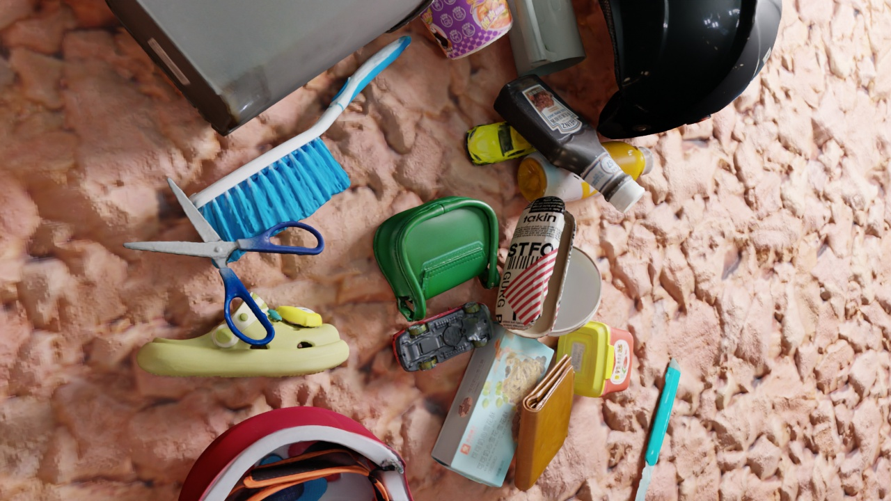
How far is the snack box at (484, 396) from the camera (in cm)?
73.8
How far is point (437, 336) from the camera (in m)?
0.691
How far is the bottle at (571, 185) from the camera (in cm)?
80.0
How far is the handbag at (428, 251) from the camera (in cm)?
70.1
